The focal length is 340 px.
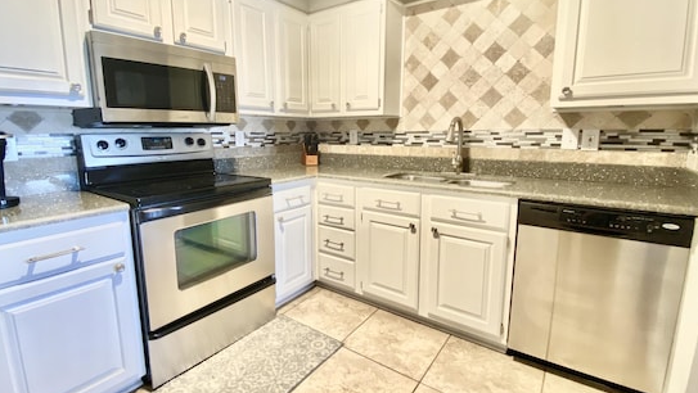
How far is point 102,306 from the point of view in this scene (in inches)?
55.2

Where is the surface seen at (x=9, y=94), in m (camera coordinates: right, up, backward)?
(-1.41, 0.42, -1.35)

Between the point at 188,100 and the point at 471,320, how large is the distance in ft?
6.50

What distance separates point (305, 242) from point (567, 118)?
1835 millimetres

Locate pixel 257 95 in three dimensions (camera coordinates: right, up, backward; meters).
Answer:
(-0.64, 0.71, -2.34)

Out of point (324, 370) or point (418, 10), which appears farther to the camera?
point (418, 10)

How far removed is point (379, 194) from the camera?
216 cm

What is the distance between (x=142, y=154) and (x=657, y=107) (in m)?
2.73

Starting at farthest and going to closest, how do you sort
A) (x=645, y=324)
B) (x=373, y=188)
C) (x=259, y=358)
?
(x=373, y=188) > (x=259, y=358) > (x=645, y=324)

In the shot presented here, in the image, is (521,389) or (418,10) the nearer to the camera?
(521,389)

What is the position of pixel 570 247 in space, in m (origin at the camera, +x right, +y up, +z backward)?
(1.02, -0.23, -1.62)

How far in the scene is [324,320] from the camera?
86.1 inches

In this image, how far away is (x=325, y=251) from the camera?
2485 millimetres

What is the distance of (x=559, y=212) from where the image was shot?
1617mm

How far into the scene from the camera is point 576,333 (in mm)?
1663

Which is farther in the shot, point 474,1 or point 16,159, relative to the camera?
point 474,1

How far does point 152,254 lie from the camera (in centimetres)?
150

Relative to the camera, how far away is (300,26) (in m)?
2.62

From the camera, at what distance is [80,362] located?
1361 mm

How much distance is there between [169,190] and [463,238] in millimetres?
1545

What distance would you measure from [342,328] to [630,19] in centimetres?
215

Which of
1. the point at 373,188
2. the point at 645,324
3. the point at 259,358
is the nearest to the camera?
the point at 645,324

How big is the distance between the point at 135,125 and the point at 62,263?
2.89 feet
